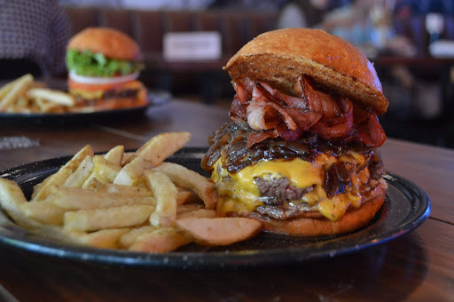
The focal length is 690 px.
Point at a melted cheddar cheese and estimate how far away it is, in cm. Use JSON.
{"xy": [298, 177], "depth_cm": 48.5}
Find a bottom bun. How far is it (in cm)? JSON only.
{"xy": [325, 224], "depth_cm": 48.5}
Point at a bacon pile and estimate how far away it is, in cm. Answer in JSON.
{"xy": [302, 114], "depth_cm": 49.5}
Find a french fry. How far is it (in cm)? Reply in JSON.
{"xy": [96, 198], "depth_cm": 43.7}
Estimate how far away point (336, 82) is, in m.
0.496
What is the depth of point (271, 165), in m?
0.491
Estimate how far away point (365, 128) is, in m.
0.528
